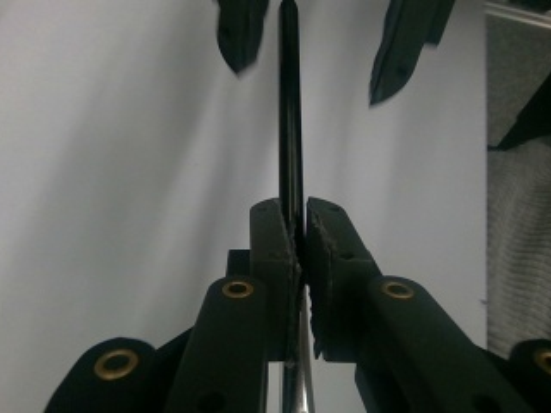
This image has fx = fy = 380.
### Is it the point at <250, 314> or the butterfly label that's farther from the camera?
I can't answer that: there isn't a butterfly label in the photo.

### depth of the thin black rod
Give it in cm. Roughly is fine.
10 cm

